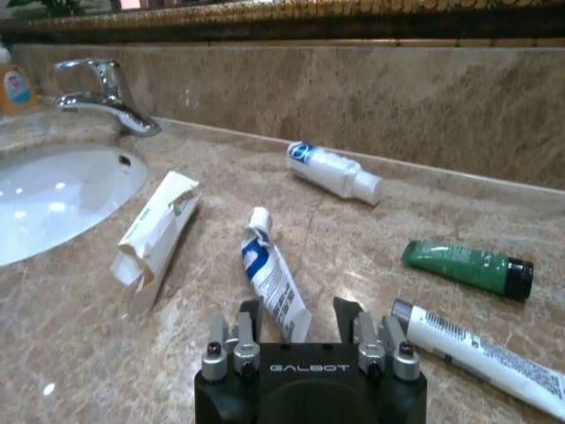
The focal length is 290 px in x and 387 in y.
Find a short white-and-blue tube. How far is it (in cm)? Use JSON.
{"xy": [335, 172], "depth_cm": 34.5}
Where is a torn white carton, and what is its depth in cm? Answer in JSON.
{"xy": [154, 237], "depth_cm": 27.3}
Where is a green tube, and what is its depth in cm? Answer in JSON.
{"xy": [467, 267], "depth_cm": 24.3}
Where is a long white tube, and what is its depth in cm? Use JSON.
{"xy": [481, 354], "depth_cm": 19.2}
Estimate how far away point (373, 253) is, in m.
0.289
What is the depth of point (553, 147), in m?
0.315
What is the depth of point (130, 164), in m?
0.549
